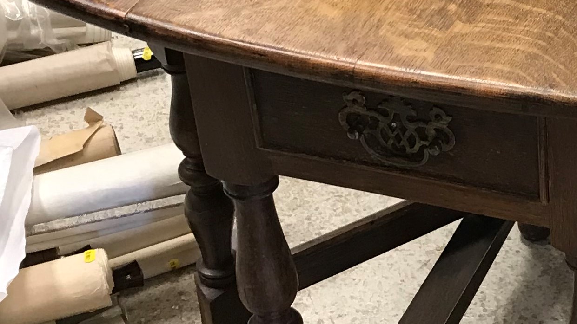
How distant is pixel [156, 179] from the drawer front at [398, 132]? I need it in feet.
3.1
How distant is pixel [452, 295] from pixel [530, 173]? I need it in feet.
2.3
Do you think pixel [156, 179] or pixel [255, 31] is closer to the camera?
pixel [255, 31]
